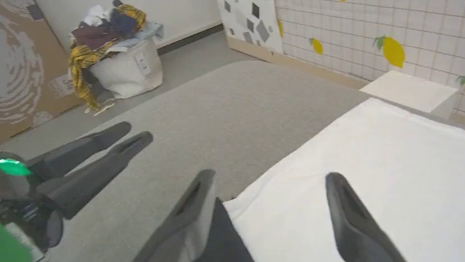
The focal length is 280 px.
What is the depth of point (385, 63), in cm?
89.2
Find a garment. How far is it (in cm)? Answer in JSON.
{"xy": [86, 56], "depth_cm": 124.4}
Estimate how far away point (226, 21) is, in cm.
154.3
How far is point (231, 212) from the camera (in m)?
0.296
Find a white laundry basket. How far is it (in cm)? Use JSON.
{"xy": [128, 73], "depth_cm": 136.7}
